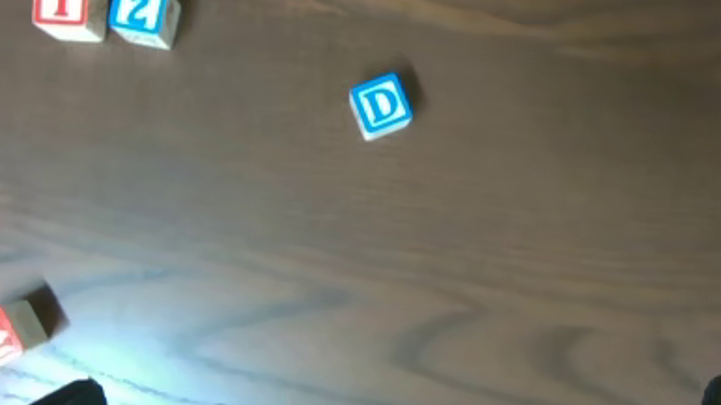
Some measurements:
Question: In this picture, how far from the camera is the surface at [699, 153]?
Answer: 399 millimetres

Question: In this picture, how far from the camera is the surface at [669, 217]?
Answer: 396 millimetres

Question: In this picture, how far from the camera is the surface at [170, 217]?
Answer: 388 millimetres

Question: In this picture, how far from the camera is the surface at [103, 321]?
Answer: 384 millimetres

